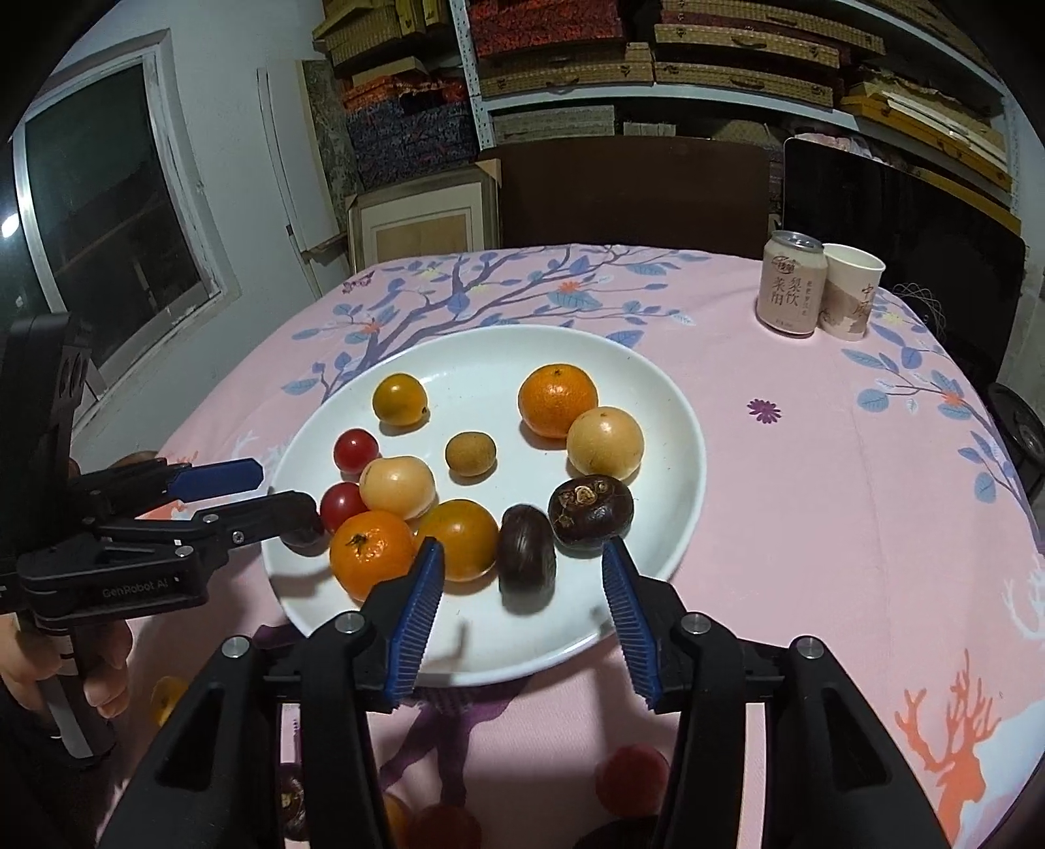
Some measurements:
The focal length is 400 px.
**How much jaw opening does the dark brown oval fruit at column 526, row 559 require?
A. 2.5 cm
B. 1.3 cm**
A

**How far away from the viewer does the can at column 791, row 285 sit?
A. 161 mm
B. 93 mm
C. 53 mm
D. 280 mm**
D

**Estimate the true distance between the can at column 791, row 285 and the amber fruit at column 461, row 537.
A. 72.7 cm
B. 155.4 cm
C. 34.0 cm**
C

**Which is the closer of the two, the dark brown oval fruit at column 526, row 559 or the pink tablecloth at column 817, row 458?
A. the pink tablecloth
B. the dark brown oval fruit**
B

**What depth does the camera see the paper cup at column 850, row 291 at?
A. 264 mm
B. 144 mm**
A

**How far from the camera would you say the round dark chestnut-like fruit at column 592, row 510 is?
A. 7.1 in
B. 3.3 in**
A

